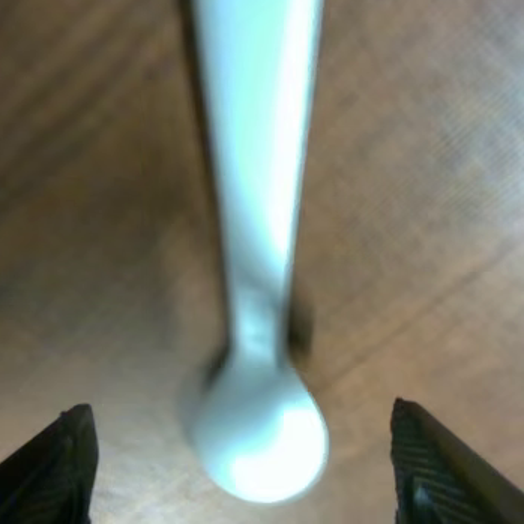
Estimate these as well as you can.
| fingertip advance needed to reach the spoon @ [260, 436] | 0.9 in |
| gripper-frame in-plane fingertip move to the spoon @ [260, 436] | 0.3 in right, 0.9 in down |
